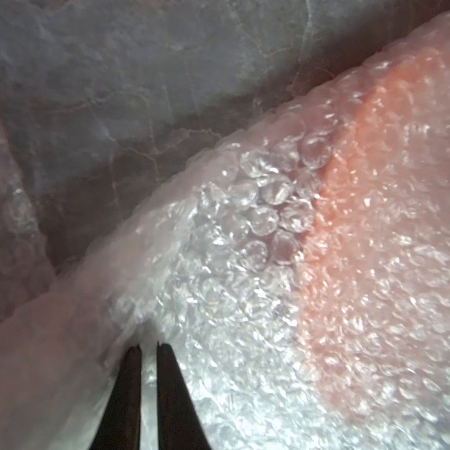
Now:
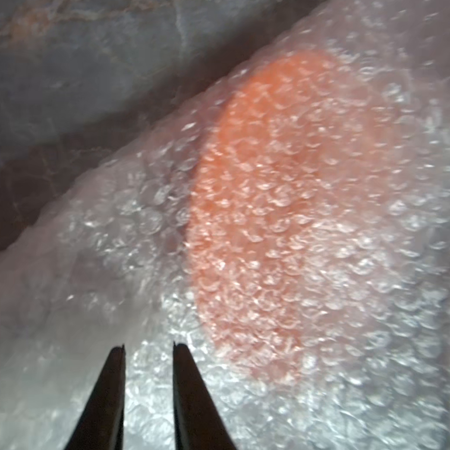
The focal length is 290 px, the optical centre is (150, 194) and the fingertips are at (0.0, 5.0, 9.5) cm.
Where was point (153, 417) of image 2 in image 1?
[239, 443]
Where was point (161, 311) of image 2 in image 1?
[257, 324]
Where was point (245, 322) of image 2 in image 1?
[334, 346]
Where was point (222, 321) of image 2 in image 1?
[317, 343]
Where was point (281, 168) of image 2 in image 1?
[402, 182]
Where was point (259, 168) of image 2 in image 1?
[384, 178]
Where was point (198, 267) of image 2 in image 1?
[308, 283]
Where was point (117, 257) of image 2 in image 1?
[223, 255]
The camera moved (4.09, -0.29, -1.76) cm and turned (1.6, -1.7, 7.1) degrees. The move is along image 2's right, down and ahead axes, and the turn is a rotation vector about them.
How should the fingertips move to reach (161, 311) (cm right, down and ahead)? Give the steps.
Same point in image 1: (257, 324)
Lens distortion: small
With the camera's turn undone = (257, 324) rotated by (-1.6, 1.7, -7.1) degrees = (285, 320)
Parallax in x = 285 - 161 = 124 px
Pixels from centre = 285 - 150 = 135 px
Depth = (focal length · move right - pixels from centre · move ahead) / parallax = (290 · 4.09 - 135 · (-1.76)) / 124 = (1186.1 - (-237.6)) / 124 = 1423.7 / 124 = 11.5 cm
Right of the camera ≈ 0.4 cm
Down from the camera ≈ 4.3 cm
Offset = (right, down, depth) - fingertips = (0.4, 4.3, 11.5) - (0.0, 5.0, 9.5) = (0.4, -0.7, 2.0) cm
Between the fingers? no
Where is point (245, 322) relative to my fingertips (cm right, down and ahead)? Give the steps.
Same point in image 1: (334, 346)
Lens distortion: small
With the camera's turn undone = (334, 346) rotated by (-1.6, 1.7, -7.1) degrees = (368, 334)
Parallax in x = 368 - 245 = 123 px
Pixels from centre = 368 - 150 = 218 px
Depth = (focal length · move right - pixels from centre · move ahead) / parallax = (290 · 4.09 - 218 · (-1.76)) / 123 = (1186.1 - (-383.68)) / 123 = 1569.78 / 123 = 12.8 cm
Right of the camera ≈ 4.2 cm
Down from the camera ≈ 5.3 cm
Offset = (right, down, depth) - fingertips = (4.2, 5.3, 12.8) - (0.0, 5.0, 9.5) = (4.2, 0.3, 3.3) cm
Between the fingers? no
